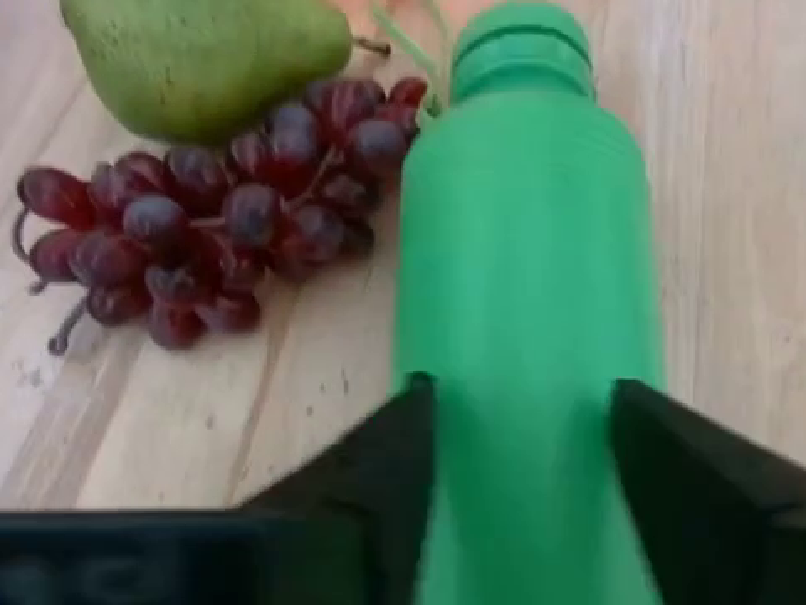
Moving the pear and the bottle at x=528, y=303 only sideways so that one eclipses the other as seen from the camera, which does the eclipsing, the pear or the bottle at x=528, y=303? the bottle
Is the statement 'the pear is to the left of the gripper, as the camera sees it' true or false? true
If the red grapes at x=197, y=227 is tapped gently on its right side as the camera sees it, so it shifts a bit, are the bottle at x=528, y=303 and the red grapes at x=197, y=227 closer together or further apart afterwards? further apart
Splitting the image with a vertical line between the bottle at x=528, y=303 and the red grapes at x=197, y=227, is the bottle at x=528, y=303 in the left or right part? right
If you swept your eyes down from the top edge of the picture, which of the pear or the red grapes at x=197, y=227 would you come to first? the pear
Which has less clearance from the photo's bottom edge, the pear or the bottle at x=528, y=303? the bottle
